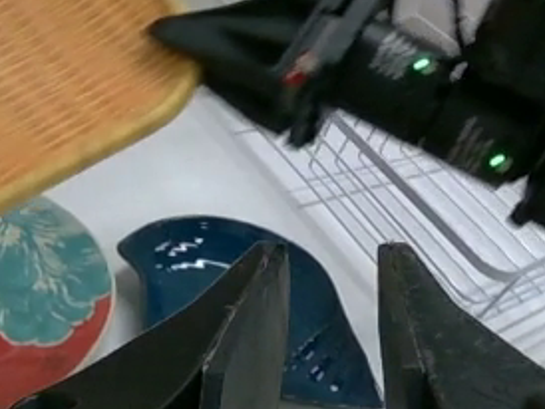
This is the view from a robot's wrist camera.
From the surface at x=94, y=286 to the surface at x=170, y=18 it is 22.1 cm.
From the surface at x=345, y=8 to the surface at x=363, y=181 it is 38.4 cm.
From the surface at x=285, y=6 to the surface at x=58, y=263 it is 26.2 cm.
In camera coordinates, the surface at x=532, y=163 has a depth of 37.3 cm.
The distance between the lens and the surface at x=363, y=181 is 76.5 cm.
For the surface at x=58, y=263 versus the surface at x=345, y=8, the deeper object is the surface at x=58, y=263.
The surface at x=94, y=286 appears at a camera distance of 54.6 cm.
